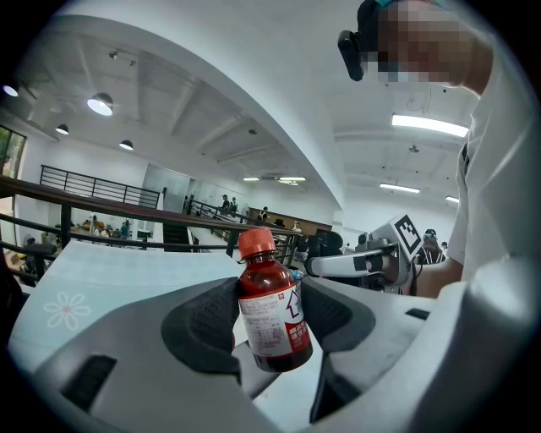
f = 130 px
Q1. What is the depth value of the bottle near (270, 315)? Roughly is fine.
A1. 7 centimetres.

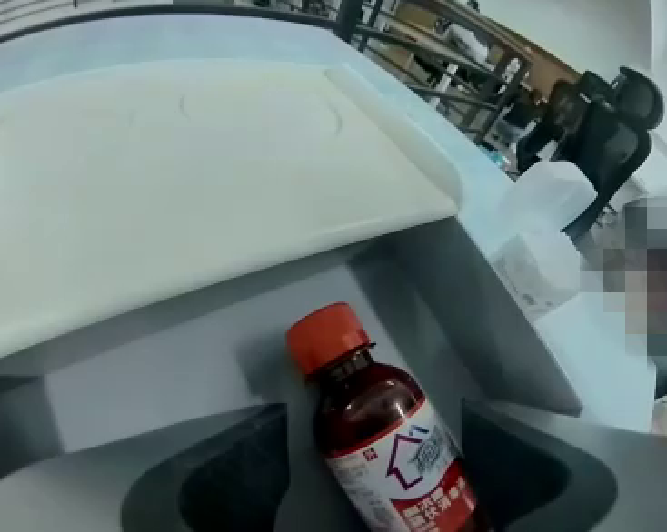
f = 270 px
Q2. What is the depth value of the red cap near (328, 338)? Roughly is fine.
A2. 10 centimetres.

